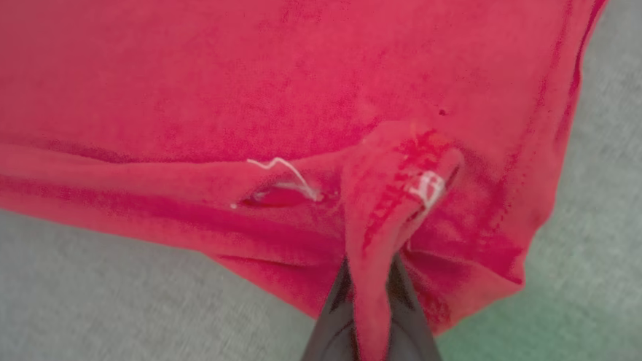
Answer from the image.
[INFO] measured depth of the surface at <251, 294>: 4.9in
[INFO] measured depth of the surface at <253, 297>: 4.9in
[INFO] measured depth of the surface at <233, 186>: 5.1in
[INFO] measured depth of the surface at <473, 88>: 4.8in
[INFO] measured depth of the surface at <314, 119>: 5.4in
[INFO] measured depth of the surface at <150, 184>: 5.4in
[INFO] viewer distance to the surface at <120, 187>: 5.6in
